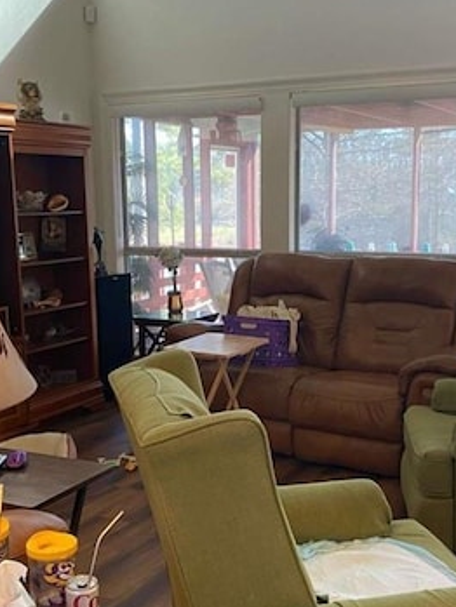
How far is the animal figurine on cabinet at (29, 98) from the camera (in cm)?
506.2
